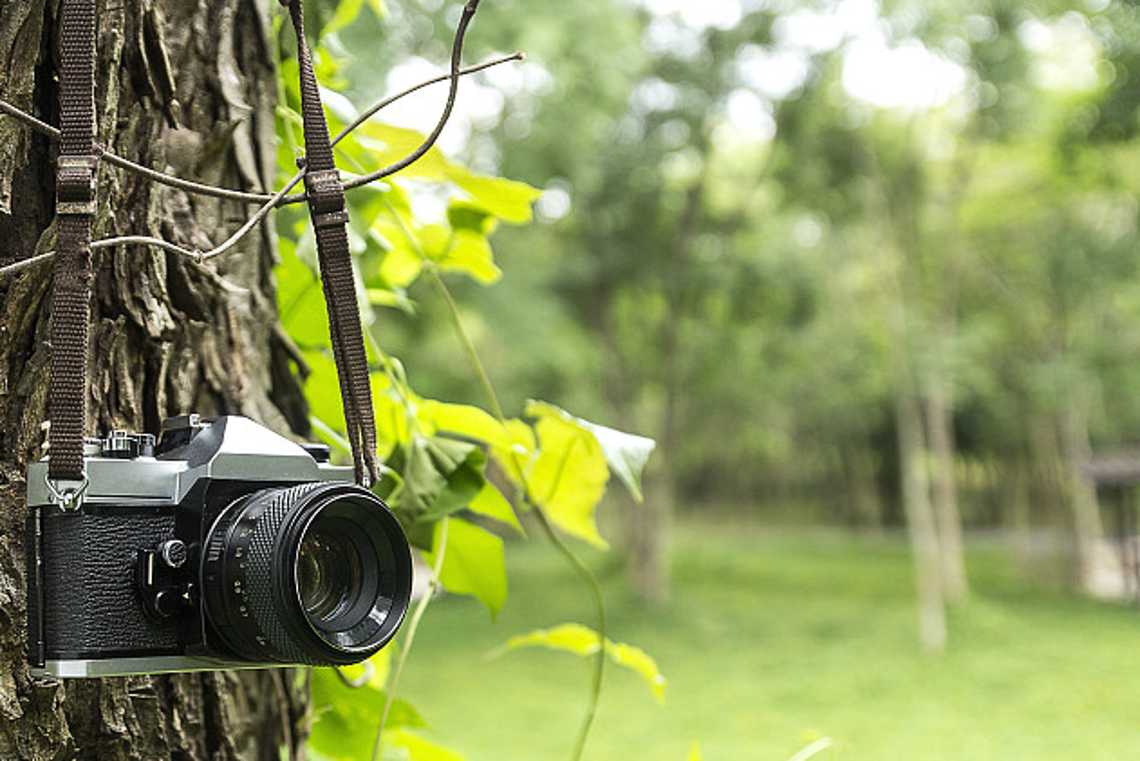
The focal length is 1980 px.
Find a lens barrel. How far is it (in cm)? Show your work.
Location: (306, 573)
Edges: (203, 582), (411, 566)
Apparent span = √((411 − 203)² + (582 − 566)²) = 209 px
Real span ≈ 7.3 cm
Distance from the camera = focal length × real span / apparent span = 1980 × 7.3 / 209 = 69.2 cm
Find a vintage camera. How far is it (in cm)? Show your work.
Location: (206, 557)
Edges: (29, 561), (409, 554)
Apparent span = √((409 − 29)² + (561 − 554)²) = 380 px
Real span ≈ 13.6 cm
Distance from the camera = focal length × real span / apparent span = 1980 × 13.6 / 380 = 70.9 cm
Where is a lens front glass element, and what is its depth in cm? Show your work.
Location: (326, 572)
Edges: (322, 619), (329, 530)
Apparent span = √((329 − 322)² + (619 − 530)²) = 89 px
Real span ≈ 3.2 cm
Distance from the camera = focal length × real span / apparent span = 1980 × 3.2 / 89 = 71.2 cm
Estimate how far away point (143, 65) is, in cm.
80.6
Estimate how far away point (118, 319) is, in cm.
79.0
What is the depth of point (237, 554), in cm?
68.8
